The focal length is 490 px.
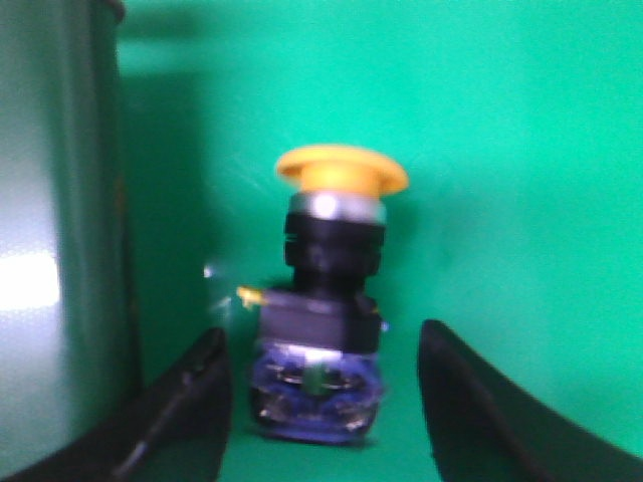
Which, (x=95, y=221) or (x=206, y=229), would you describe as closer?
(x=95, y=221)

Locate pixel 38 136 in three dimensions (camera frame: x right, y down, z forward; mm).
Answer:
(-51, -17, 91)

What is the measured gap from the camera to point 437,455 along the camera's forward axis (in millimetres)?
105

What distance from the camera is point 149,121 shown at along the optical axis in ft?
0.52

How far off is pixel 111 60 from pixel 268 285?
0.08 meters

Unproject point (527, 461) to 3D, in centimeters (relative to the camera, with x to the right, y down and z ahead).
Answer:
(2.7, 3.0, 6.4)

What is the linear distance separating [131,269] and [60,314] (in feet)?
0.05

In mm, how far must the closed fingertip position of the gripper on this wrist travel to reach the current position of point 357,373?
6

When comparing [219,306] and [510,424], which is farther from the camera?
[219,306]

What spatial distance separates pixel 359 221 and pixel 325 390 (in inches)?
1.56

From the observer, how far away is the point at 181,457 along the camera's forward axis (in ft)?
0.27

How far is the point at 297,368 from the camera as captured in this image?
0.11m

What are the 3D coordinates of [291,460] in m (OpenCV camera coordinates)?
(-0.008, 0.073, 0.157)

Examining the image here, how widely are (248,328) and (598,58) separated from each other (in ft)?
0.51

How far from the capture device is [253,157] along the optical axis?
161 mm

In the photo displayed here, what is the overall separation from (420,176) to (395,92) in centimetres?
3.0

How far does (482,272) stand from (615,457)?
109 mm

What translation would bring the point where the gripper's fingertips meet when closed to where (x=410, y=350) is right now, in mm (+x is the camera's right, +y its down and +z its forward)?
(28, 8, 48)

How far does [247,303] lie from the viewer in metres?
0.14

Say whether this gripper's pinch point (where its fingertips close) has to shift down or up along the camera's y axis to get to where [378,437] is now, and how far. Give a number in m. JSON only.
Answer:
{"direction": "down", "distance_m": 0.036}

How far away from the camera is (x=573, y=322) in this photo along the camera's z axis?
173 millimetres

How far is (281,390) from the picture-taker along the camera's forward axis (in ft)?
0.37

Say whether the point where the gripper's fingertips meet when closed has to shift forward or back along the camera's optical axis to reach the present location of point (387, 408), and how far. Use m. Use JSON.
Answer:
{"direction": "forward", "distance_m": 0.046}

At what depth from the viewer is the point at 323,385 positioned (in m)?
0.11

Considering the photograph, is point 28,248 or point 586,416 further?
point 586,416
